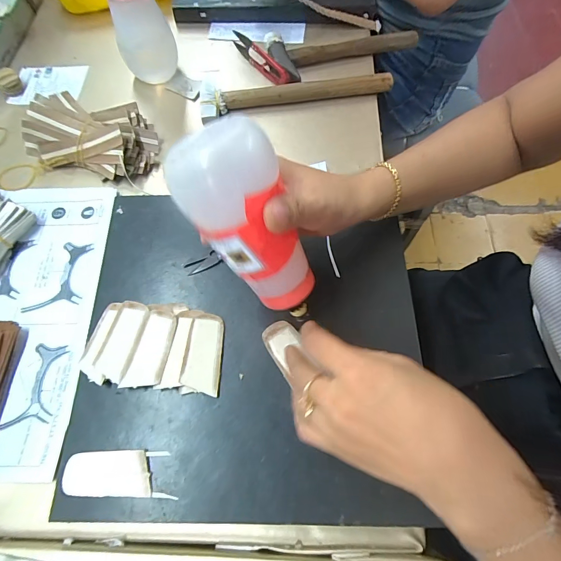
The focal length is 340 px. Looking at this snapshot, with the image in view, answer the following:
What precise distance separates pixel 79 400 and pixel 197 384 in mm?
103

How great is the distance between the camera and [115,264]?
0.345 metres

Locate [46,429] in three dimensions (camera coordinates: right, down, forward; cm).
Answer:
(-20.7, 13.3, 30.3)

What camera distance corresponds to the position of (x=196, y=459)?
27.6cm

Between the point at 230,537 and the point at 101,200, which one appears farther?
the point at 101,200

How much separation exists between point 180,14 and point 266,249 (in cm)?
50.3

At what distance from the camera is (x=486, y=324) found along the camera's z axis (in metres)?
0.355

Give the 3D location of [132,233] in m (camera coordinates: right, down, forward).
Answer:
(-0.155, -0.049, 0.356)

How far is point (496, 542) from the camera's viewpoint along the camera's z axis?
0.562 ft

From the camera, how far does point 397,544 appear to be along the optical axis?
0.880 ft

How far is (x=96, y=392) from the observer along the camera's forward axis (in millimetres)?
294

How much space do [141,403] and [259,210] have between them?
206 mm

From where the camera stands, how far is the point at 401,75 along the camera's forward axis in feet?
1.908

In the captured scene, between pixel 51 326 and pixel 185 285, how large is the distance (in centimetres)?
14.2

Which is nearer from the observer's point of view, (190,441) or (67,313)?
(190,441)

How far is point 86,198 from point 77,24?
1.119ft

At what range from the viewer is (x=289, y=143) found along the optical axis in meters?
0.430

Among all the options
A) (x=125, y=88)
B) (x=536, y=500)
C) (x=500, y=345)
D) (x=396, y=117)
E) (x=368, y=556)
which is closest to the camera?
(x=536, y=500)

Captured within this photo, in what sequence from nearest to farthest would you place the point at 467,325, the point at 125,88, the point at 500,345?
the point at 500,345, the point at 467,325, the point at 125,88

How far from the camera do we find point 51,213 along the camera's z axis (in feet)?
1.281

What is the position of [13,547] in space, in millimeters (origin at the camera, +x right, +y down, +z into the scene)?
(-212, 212, 271)

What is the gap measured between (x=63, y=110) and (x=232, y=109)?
19.6 centimetres

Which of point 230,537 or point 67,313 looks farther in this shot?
point 67,313
